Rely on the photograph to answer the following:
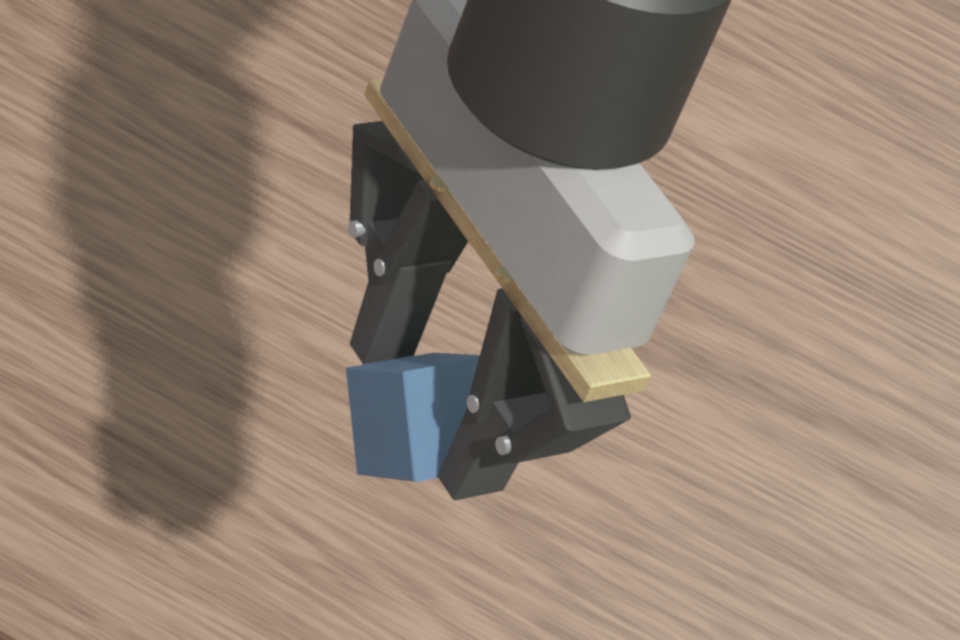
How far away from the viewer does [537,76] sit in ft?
2.26

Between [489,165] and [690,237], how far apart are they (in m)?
0.06

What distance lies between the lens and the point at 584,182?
70.6cm

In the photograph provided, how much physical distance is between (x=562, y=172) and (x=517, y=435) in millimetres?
73

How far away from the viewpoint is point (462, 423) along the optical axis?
766 mm

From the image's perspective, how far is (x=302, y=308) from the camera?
1.05 m

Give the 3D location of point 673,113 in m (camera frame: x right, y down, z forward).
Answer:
(0.046, -0.049, 0.708)

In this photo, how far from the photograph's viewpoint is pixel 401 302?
79.0cm

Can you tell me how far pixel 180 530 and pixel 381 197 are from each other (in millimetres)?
272

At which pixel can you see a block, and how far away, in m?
(408, 413), 0.775 m

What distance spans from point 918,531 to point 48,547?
0.30m

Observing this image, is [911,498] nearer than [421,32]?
No

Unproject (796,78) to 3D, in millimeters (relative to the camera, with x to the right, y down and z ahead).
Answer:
(114, -87, 1071)

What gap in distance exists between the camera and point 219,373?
3.423 ft

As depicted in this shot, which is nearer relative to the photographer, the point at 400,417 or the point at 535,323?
the point at 535,323

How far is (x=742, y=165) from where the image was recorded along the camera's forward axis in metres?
1.06

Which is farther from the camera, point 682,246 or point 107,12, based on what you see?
point 107,12

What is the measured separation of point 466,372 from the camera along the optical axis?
785 mm
